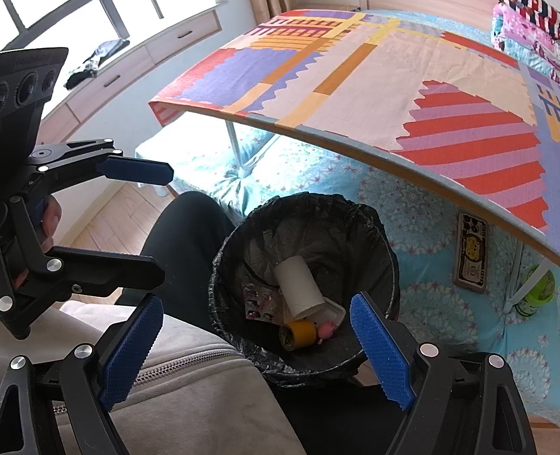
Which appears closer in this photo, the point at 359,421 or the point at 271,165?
the point at 359,421

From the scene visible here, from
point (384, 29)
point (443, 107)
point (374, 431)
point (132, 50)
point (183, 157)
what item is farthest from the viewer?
point (132, 50)

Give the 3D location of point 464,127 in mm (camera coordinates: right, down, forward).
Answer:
(210, -111, 226)

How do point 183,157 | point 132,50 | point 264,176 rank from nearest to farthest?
point 264,176 < point 183,157 < point 132,50

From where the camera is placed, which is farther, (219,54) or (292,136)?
(219,54)

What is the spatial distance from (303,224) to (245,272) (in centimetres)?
11.3

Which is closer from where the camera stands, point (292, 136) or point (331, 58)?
point (292, 136)

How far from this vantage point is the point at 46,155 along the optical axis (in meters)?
0.121

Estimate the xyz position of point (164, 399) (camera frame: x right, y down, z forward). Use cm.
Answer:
(-6.7, 10.3, 12.1)

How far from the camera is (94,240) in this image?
4.247ft

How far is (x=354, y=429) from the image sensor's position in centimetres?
23.0

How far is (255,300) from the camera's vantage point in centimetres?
38.5

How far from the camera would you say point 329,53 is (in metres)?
0.356

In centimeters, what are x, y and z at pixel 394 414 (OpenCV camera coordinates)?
(14.5, 22.6, 23.8)

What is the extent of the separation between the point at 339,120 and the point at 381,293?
0.201 m

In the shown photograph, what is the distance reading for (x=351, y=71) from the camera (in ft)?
1.034

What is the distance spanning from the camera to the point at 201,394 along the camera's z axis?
0.137 metres

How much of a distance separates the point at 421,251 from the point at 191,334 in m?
0.409

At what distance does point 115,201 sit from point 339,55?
61.88 inches

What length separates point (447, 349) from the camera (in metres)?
0.348

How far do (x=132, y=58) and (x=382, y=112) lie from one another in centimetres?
148.8

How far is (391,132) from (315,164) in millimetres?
343

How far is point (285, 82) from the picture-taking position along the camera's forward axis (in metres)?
0.325
